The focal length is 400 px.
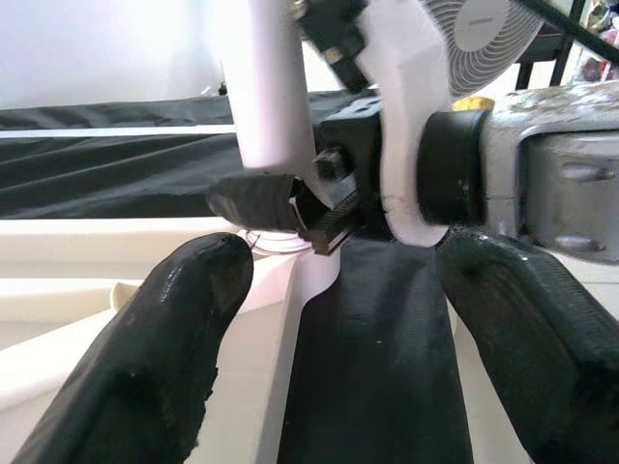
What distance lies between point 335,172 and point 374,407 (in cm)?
10.9

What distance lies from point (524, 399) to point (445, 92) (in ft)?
0.36

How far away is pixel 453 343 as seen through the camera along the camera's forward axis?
20.2cm

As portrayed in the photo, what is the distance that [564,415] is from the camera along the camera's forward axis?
0.06m

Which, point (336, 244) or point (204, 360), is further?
point (336, 244)

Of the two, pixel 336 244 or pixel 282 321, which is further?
pixel 282 321

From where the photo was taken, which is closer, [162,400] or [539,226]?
[162,400]

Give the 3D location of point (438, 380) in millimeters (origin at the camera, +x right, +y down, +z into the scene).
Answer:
(60, 72, 186)

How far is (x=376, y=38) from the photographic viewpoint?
12.4 centimetres

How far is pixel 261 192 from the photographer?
0.543 feet

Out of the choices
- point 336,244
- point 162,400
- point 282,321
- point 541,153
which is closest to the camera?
point 162,400

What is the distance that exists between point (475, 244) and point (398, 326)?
0.14 m

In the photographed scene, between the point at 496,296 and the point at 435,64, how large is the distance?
0.09m

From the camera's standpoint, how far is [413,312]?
21.9cm

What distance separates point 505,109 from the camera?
5.11 inches

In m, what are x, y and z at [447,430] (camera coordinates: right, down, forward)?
(0.058, 0.086, 0.167)

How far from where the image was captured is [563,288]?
0.211ft

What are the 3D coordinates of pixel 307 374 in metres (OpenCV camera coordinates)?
(-0.002, 0.072, 0.195)

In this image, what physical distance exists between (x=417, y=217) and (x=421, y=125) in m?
0.03

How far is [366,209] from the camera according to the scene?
15.5 cm

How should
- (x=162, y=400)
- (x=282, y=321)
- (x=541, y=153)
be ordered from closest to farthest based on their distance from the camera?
(x=162, y=400), (x=541, y=153), (x=282, y=321)

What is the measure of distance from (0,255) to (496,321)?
0.967ft

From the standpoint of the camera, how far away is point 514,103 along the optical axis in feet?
0.43
